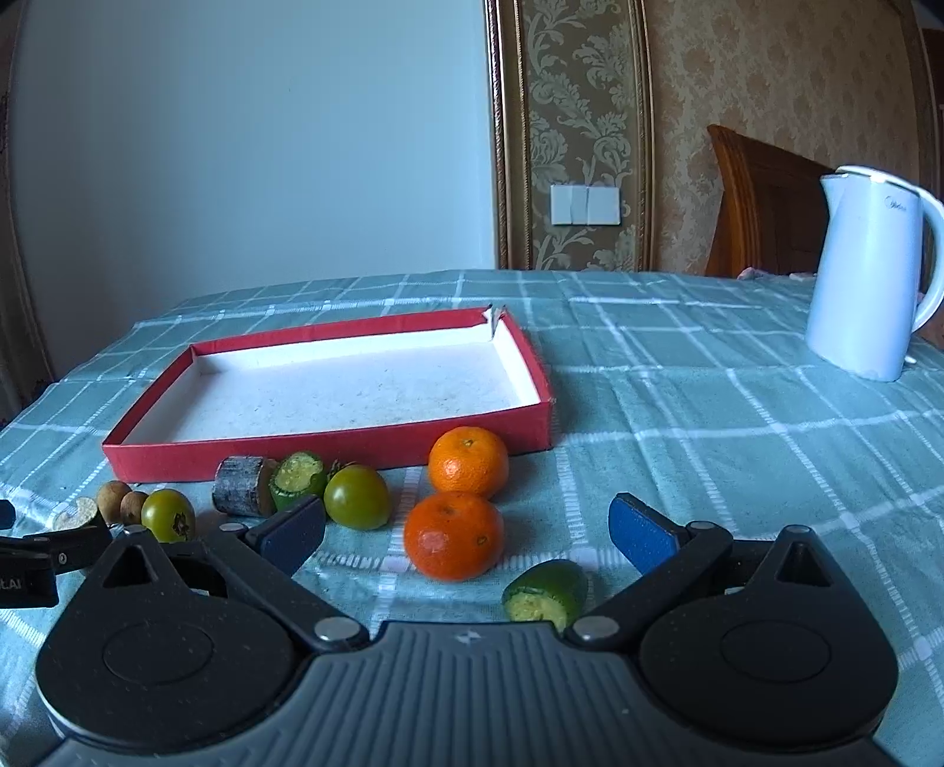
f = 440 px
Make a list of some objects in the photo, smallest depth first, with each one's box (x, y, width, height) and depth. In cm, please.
- green cucumber piece: [502, 559, 86, 73], 15.1 cm
- green tomato: [141, 489, 55, 54], 18.9 cm
- green tomato: [323, 464, 68, 66], 21.0 cm
- dark cylindrical vegetable piece: [212, 456, 66, 61], 21.3 cm
- green cucumber piece: [270, 452, 57, 59], 22.0 cm
- red and white box: [103, 307, 449, 175], 35.2 cm
- white light switch: [550, 185, 23, 40], 88.1 cm
- white light switch: [586, 186, 35, 39], 90.4 cm
- brown wooden chair: [705, 124, 129, 153], 94.6 cm

